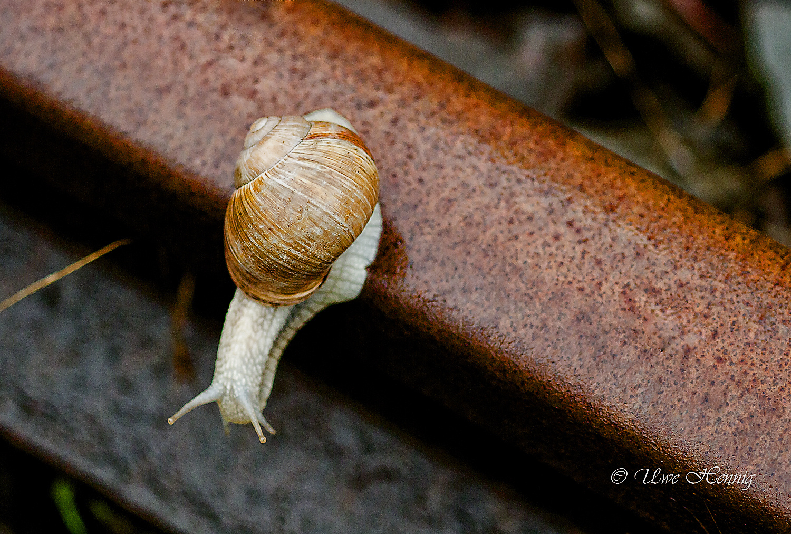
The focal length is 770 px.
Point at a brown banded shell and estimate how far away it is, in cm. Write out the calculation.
Pixel: (296, 207)
Edge pixels: (259, 301), (329, 123)
Size in pixels = √((329 - 259)² + (301 - 123)²) = 191 px
Physical size ≈ 4.0 cm
Depth = focal length · physical size / size in pixels = 770 · 4.0 / 191 = 16.1 cm
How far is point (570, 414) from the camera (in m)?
0.175
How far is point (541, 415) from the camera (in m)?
0.178
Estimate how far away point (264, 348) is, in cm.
17.9
